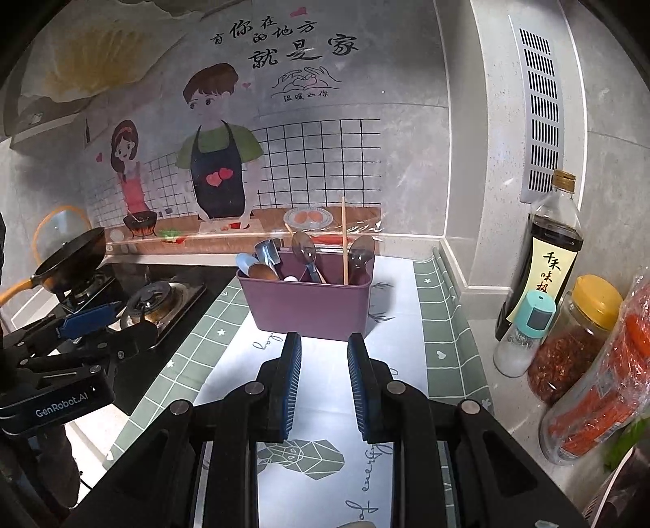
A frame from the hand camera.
Operator: From the camera, how far is the salt shaker near x=524, y=337?
a. 39.4 centimeters
b. 23.2 centimeters
Robot: b
Operator: Along the viewing direction, how far away is the point at x=424, y=331?
a. 36.3 centimeters
b. 18.7 centimeters
c. 9.6 centimeters
d. 5.0 centimeters
Robot: a
Operator: Please give distance of the salt shaker near x=524, y=337 from the point at x=344, y=438.
a. 16.5 centimeters
b. 38.1 centimeters
c. 25.0 centimeters
Robot: c
Operator: Please tell me the depth of the point at x=351, y=406 as seen from the camera.
a. 46.5 centimeters
b. 27.0 centimeters
c. 80.0 centimeters
Robot: b
